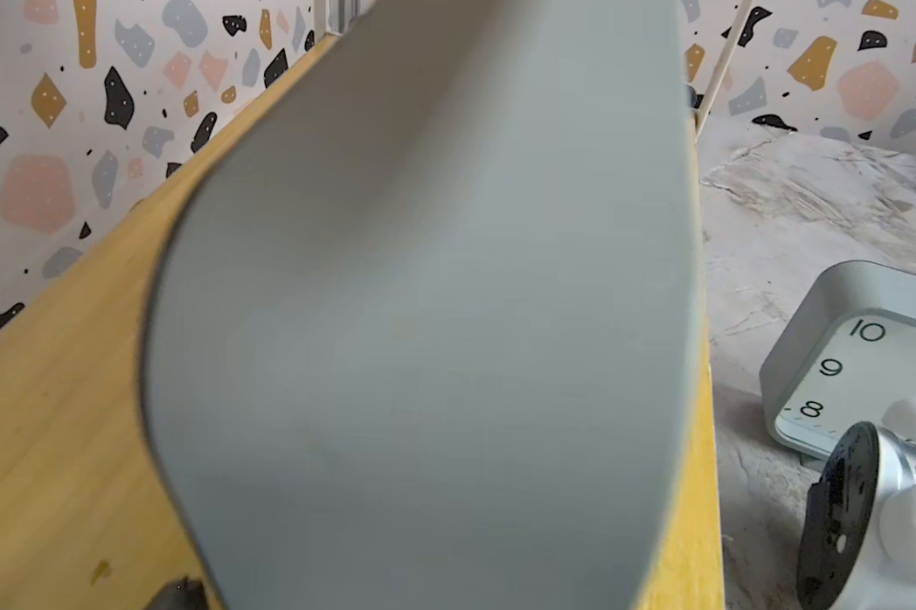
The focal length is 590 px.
Q: How far off are the gripper fingertips from the clock at x=865, y=336? A rough figure will do.
A: 31 centimeters
